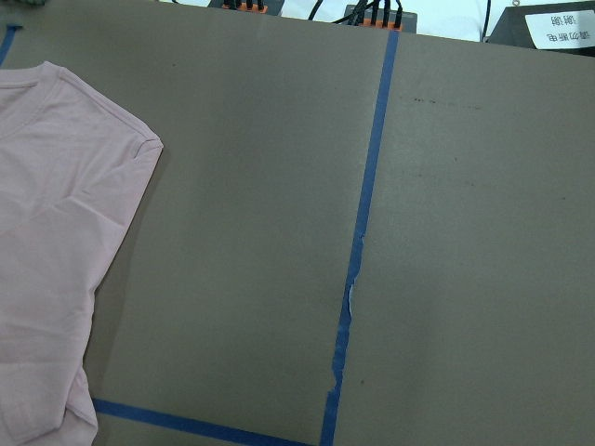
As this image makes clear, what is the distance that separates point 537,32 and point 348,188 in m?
0.299

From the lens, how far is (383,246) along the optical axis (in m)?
0.377

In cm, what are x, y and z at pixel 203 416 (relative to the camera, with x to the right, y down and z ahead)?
(-7.5, 15.4, 33.8)

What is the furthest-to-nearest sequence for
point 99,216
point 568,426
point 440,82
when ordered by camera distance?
point 440,82 → point 99,216 → point 568,426

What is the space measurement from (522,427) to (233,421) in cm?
22.3

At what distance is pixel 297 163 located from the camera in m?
0.404

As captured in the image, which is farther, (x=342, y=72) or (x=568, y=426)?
(x=342, y=72)

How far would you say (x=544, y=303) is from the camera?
1.175 ft

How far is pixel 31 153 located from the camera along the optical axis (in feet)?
1.361

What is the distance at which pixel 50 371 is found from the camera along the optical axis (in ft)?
1.147

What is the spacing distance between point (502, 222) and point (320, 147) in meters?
0.177

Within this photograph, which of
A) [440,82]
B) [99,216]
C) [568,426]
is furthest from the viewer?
[440,82]

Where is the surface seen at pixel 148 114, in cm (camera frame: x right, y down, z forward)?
(-14.9, -10.6, 42.5)

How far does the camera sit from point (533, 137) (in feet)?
1.329

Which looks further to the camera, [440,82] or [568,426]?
[440,82]

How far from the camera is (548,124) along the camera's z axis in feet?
1.342

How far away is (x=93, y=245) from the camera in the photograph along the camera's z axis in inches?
15.08

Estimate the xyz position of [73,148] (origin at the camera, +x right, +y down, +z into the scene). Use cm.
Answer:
(-21.7, -7.1, 41.5)

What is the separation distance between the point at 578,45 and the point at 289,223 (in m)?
0.384

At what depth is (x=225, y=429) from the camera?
335 mm

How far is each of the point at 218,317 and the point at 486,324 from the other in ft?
0.729

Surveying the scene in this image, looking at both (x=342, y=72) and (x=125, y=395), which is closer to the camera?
(x=125, y=395)

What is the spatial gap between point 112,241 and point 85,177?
0.071 metres
